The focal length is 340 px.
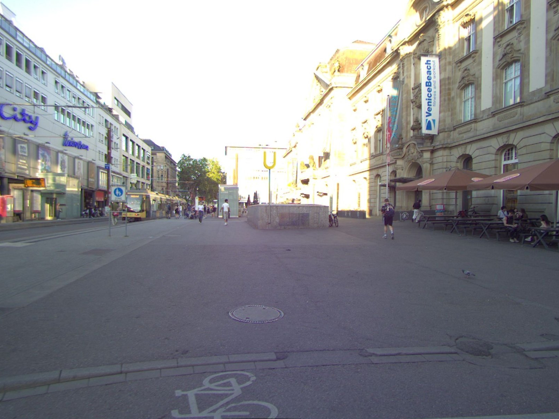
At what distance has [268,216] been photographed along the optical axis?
2071 centimetres

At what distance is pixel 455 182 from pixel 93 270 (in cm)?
1784

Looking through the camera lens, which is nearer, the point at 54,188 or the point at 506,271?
the point at 506,271

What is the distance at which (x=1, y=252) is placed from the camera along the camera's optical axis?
857cm

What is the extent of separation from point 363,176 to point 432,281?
3870 centimetres

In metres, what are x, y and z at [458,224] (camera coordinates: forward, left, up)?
(20.66, -10.48, -0.87)

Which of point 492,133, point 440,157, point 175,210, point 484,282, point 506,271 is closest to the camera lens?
point 484,282

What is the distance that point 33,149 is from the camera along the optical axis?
128 feet

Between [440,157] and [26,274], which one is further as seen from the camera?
[440,157]

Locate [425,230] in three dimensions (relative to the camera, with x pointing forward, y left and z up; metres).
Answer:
(17.83, -7.38, -1.06)

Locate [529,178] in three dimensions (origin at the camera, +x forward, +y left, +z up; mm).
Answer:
(13201, -9266, 1115)

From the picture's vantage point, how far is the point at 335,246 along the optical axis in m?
12.1

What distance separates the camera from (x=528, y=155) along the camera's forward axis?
2036 centimetres

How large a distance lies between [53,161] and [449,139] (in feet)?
151

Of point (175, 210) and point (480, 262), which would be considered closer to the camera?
point (480, 262)

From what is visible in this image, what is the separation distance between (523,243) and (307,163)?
5167 centimetres

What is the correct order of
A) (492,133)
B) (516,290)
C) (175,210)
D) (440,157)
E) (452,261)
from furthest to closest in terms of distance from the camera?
1. (175,210)
2. (440,157)
3. (492,133)
4. (452,261)
5. (516,290)

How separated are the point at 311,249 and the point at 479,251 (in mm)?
5598

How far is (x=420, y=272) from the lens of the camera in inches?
308

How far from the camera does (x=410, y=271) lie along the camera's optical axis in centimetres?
797

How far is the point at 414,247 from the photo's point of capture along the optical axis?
12.0 meters

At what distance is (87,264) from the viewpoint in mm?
7886

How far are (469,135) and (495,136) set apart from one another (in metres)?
2.27
